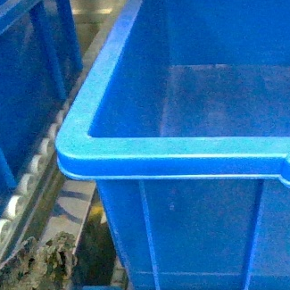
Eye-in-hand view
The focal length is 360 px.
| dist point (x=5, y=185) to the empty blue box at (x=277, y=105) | 38.6 cm |
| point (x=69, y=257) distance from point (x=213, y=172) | 8.9 cm |
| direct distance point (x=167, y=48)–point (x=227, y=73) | 11.1 cm |
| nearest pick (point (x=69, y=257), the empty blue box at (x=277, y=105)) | Point (x=69, y=257) |
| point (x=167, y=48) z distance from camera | 61.0 cm |
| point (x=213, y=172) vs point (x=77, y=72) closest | Point (x=213, y=172) |
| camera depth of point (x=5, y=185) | 41.3 cm |
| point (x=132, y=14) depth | 37.9 cm |
